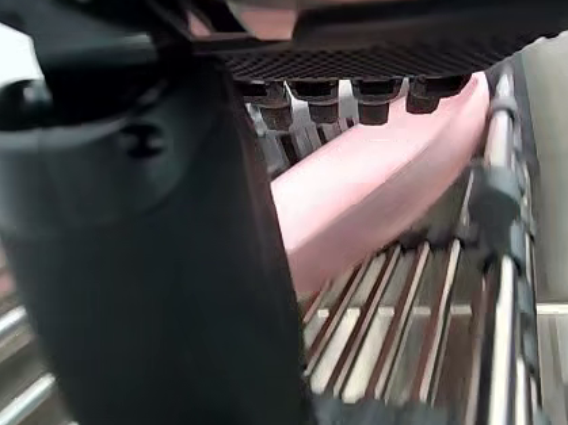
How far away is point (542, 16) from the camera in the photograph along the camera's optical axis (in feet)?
0.158

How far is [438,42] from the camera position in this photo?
5.7 cm

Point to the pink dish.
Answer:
(374, 183)

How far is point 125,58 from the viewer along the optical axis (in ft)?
0.163

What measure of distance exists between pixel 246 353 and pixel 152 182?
0.089 feet

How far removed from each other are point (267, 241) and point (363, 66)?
3.5 cm

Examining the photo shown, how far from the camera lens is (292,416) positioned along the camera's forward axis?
0.220 ft

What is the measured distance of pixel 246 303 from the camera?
57 millimetres

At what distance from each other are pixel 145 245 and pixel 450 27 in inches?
1.89

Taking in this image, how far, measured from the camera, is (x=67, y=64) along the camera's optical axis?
5.0 cm

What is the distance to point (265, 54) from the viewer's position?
6.4 cm

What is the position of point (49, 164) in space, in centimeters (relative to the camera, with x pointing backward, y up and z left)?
(-4.6, 0.5, 2.4)

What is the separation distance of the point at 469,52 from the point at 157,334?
6.0cm

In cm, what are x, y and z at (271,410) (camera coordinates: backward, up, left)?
(-6.4, -3.0, 0.2)

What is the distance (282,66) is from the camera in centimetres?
7.0
